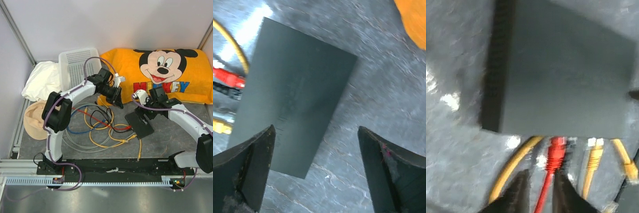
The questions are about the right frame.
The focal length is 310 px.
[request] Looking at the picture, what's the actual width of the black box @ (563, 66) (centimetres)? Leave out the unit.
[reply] 9.8
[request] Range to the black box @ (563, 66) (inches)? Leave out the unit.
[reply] 9.5
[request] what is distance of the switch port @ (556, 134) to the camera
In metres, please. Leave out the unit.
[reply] 0.250
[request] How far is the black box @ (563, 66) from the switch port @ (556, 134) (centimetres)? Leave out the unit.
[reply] 5.4
